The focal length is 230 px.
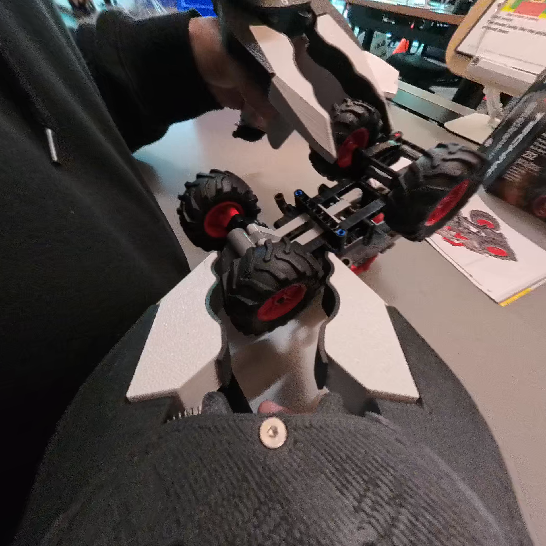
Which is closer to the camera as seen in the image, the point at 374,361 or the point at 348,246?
the point at 374,361

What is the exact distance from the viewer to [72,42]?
6.25 inches

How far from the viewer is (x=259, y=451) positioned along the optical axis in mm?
47

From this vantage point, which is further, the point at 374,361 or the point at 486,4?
the point at 486,4

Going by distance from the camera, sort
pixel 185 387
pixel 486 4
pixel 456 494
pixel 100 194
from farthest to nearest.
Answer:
pixel 486 4, pixel 100 194, pixel 185 387, pixel 456 494

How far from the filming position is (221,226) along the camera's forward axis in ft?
0.502

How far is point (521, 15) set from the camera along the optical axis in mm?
338

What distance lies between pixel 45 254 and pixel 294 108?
15.7cm

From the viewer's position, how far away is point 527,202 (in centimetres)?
30.8

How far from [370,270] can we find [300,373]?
5.02 inches

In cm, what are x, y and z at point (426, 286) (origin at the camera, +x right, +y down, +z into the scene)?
(15.2, 1.4, 22.7)

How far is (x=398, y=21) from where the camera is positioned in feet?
5.080

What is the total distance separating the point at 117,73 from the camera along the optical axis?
8.58 inches

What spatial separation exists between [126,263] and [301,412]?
0.476ft

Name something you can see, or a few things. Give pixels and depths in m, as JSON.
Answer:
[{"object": "chassis", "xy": [325, 212], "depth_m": 0.159}, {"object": "wheel", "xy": [274, 292], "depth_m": 0.109}]

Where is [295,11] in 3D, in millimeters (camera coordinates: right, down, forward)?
(17, -191, 168)

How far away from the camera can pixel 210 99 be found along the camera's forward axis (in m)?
0.241

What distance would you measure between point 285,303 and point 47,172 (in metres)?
0.124
